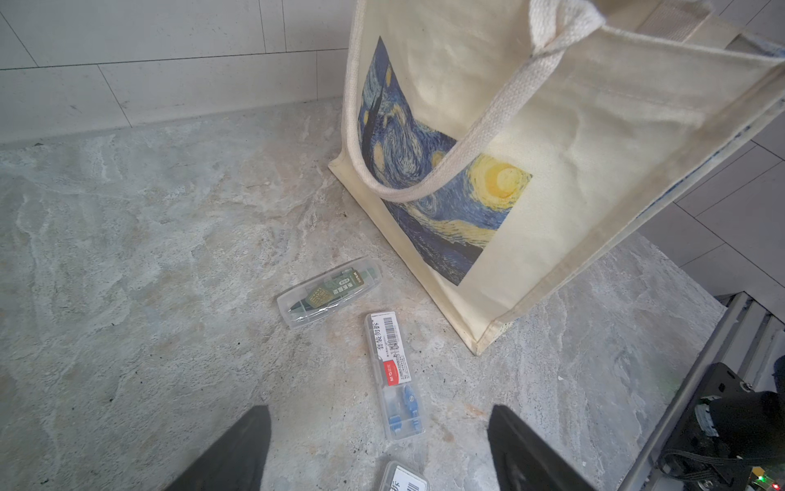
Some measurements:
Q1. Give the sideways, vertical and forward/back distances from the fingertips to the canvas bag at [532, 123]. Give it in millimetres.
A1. Right by 98 mm / up by 80 mm / forward by 131 mm

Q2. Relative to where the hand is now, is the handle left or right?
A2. Right

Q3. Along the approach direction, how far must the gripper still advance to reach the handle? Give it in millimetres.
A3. ~96 mm

